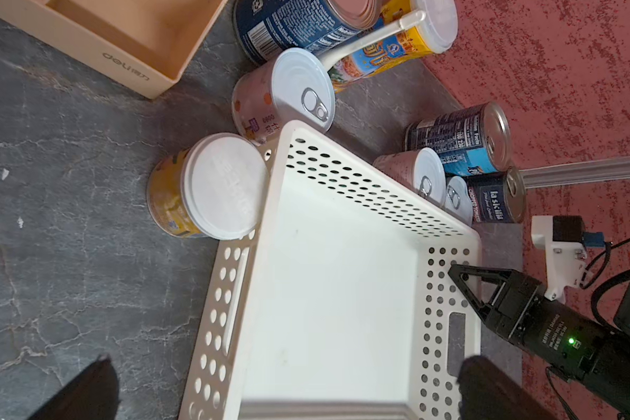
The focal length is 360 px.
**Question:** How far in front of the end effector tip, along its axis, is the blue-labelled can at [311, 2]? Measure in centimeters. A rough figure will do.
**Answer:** 24 centimeters

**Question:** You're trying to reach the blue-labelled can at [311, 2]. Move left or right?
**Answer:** Right

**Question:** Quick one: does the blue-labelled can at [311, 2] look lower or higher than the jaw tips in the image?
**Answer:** Higher

